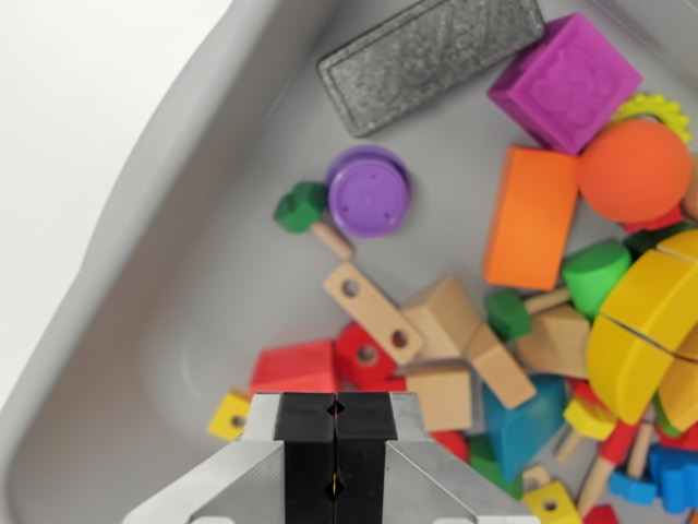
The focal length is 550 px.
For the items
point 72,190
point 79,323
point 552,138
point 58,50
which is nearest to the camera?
point 79,323

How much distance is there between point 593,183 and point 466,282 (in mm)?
111

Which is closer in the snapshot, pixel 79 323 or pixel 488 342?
pixel 79 323

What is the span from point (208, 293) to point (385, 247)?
0.13 m

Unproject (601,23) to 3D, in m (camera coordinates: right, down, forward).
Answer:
(0.150, -0.147, 0.342)

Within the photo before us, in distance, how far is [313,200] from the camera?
13.67 inches

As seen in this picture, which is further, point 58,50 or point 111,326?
point 58,50

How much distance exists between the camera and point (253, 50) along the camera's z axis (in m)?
0.24

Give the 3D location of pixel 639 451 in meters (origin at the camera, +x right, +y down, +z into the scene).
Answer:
(0.215, 0.143, 0.423)

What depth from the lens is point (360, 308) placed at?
38.4 centimetres

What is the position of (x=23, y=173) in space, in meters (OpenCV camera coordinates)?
(-0.220, -0.060, 0.368)

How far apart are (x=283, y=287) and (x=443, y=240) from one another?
0.12m

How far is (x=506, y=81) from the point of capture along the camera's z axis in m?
0.33

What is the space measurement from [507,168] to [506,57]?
69 mm

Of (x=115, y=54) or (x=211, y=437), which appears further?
(x=211, y=437)

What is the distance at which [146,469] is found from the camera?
0.40 metres

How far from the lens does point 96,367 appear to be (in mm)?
348

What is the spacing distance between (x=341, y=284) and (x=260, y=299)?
0.198 ft

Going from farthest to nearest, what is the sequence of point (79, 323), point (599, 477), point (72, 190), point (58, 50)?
point (599, 477), point (72, 190), point (58, 50), point (79, 323)

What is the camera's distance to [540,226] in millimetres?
362

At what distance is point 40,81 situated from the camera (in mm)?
351

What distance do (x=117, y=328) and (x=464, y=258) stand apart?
9.11 inches

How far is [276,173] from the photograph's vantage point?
0.37 meters
